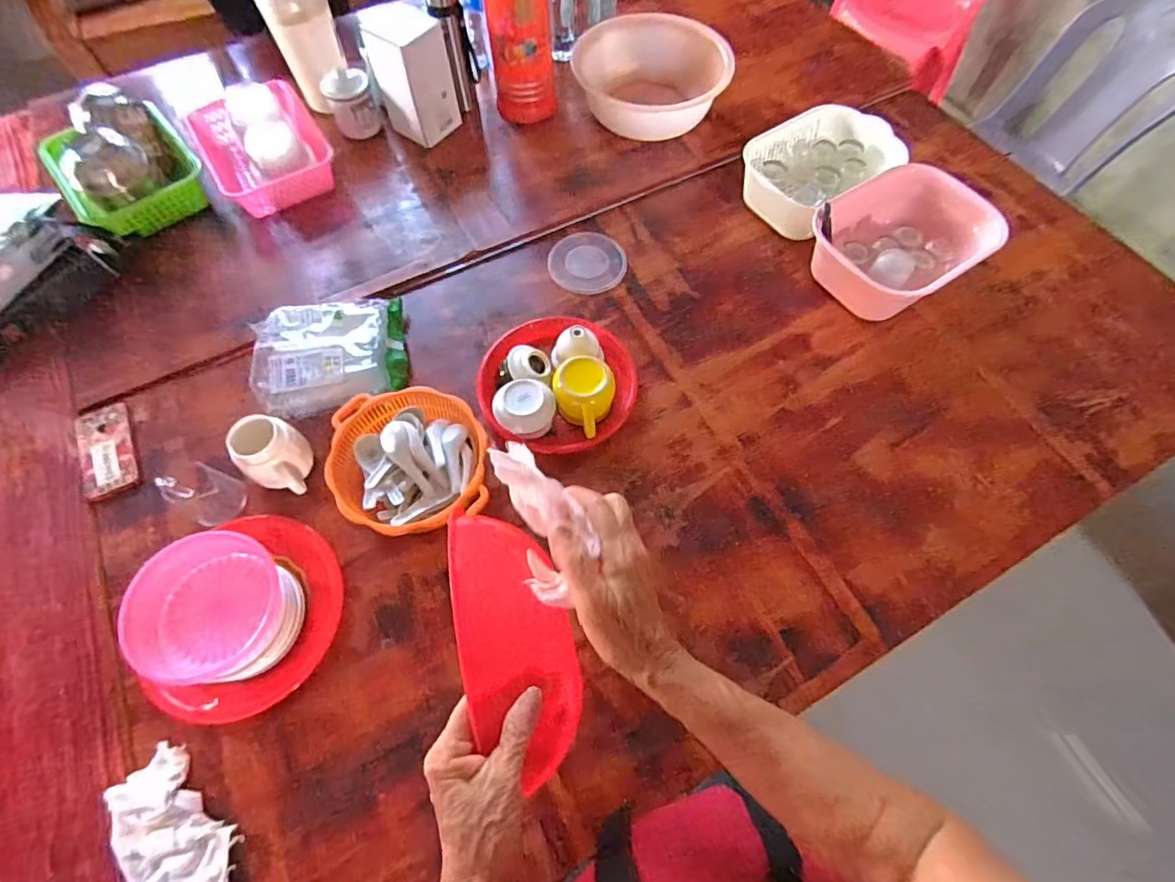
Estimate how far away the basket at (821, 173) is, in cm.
102.6
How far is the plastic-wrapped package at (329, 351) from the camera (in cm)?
88.5
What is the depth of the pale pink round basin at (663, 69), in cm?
112.8
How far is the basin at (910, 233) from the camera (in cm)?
93.6
